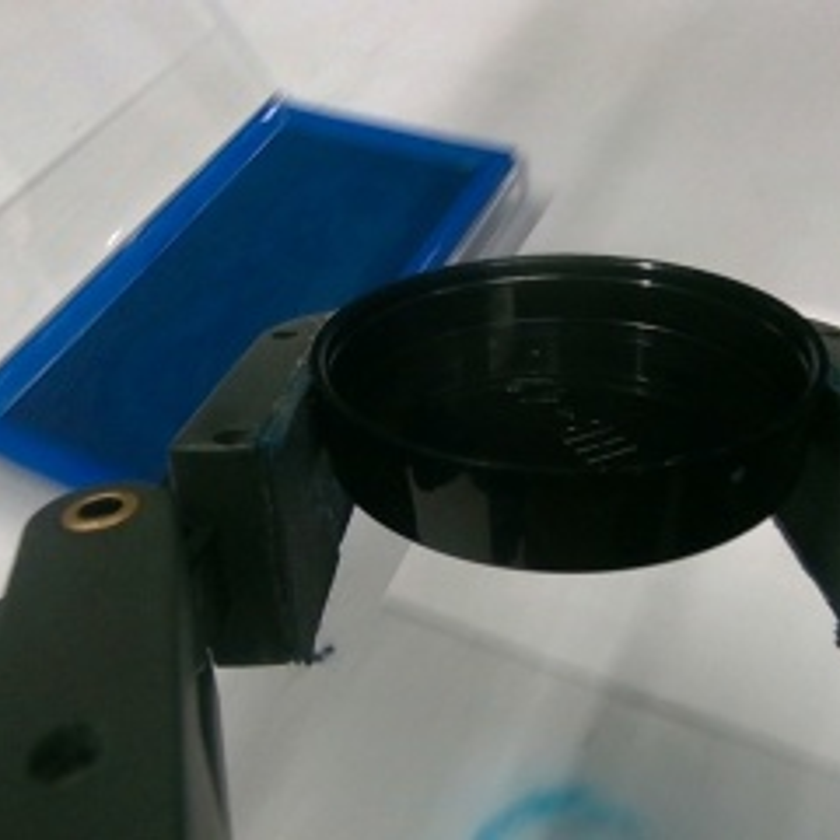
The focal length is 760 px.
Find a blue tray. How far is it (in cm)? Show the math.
Location: (334, 204)
Edge pixels: (53, 477), (404, 135)
Span in the image = sqrt((404 - 53)**2 + (477 - 135)**2) = 490 px
Actual span ~ 12.9 cm
Distance from the camera = focal length * actual span / span in the image = 760 * 12.9 / 490 = 20.0 cm
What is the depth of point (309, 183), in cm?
21.2
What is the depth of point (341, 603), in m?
0.15
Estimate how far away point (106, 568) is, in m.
0.06
